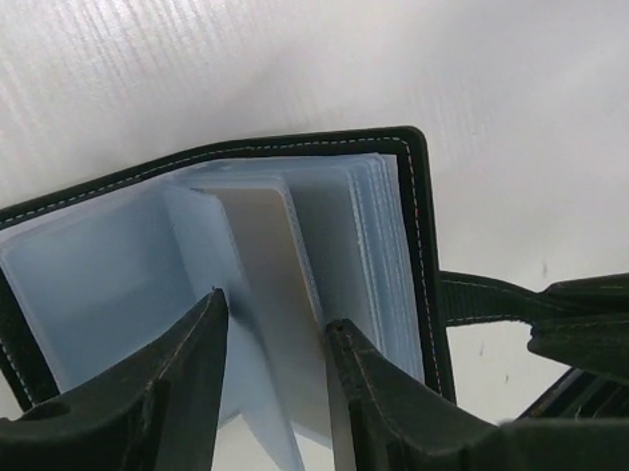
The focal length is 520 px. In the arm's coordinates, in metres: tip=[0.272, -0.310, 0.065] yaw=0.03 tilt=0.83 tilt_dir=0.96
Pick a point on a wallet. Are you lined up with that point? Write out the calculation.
Wallet: pixel (310, 227)
Going straight down, the gripper lands at: (256, 317)
Offset right in the image ~ 0.010 m
Offset up in the image ~ 0.029 m
Image right, in the arm's axes = (cos(yaw), sin(yaw)) = (cos(0.03), sin(0.03)) = (1.000, 0.030)
Image up, in the arm's axes = (-sin(yaw), cos(yaw)) = (-0.030, 1.000)
Move = offset right * image right + offset up * image up = 0.010 * (1.000, 0.030) + 0.029 * (-0.030, 1.000) = (0.009, 0.029) m
New position = tip + move = (0.272, -0.310) + (0.009, 0.029) = (0.281, -0.281) m
Length of the move = sqrt(0.009**2 + 0.029**2) = 0.030 m
Lined up (within 0.02 m)? 0.030 >= 0.02, so no
